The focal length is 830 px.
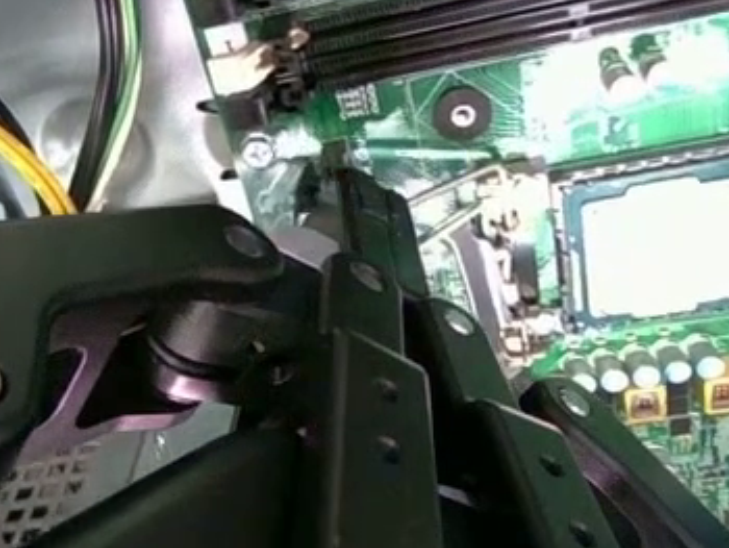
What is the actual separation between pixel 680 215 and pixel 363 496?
12.7 cm

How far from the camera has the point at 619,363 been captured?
20.4cm

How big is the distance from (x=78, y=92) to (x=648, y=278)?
13.4 cm

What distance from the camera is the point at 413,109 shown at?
0.173 metres

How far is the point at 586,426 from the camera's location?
0.118 metres

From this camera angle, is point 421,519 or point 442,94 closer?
point 421,519

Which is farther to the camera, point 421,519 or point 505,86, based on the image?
point 505,86

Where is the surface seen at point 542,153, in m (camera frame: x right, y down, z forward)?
(0.037, -0.026, 0.178)

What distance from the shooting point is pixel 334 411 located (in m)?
0.087

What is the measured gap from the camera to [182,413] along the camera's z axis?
0.111 m

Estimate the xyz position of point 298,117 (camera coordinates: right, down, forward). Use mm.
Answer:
(-14, -33, 173)

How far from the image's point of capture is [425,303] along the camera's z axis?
128mm

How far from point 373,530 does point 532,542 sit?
2.0 centimetres

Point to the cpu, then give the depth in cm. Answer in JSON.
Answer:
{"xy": [659, 246], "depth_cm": 18.3}

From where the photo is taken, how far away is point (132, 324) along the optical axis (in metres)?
0.105

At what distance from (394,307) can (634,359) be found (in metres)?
0.105

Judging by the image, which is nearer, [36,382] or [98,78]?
[36,382]

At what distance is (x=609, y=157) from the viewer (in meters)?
0.178
